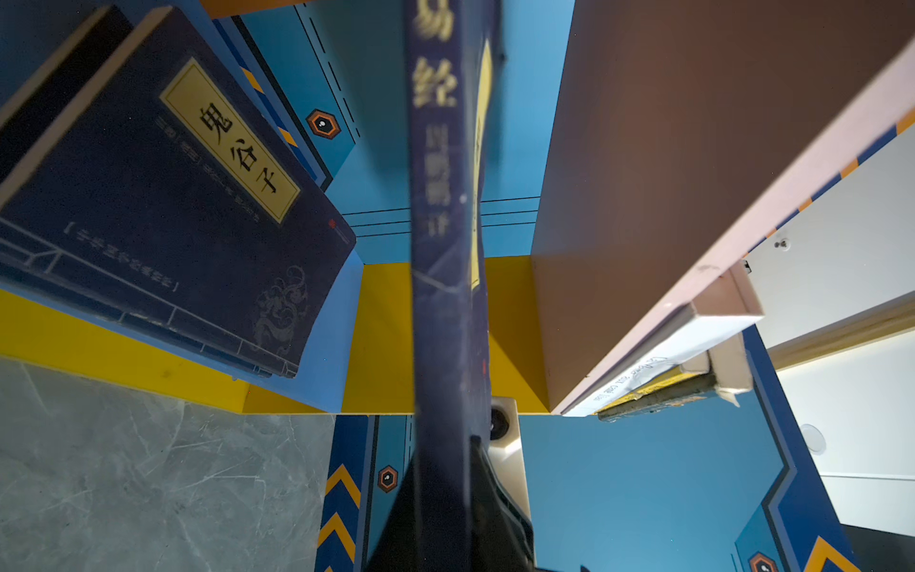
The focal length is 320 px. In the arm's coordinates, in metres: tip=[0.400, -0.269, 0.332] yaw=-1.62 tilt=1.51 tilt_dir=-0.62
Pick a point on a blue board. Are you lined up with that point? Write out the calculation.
Blue board: at (340, 317)
Going straight down, the gripper lands: left of the image
Gap right in the image ≈ 0.250 m
Gap up in the image ≈ 0.164 m
Image right, in the arm's axes = (cos(yaw), sin(yaw)) = (cos(-1.62), sin(-1.62)) = (-0.049, -0.999)
Image up, in the arm's axes = (-sin(yaw), cos(yaw)) = (0.999, -0.049)
Move = gap right × image right + gap up × image up = 0.250 × (-0.049, -0.999) + 0.164 × (0.999, -0.049) = (0.152, -0.258) m
Target = tip + move = (0.400, -0.269) + (0.152, -0.258) = (0.552, -0.527) m
Distance to move = √(0.152² + (-0.258)²) = 0.299 m
Lined up (within 0.02 m)? 0.299 ≥ 0.02, so no
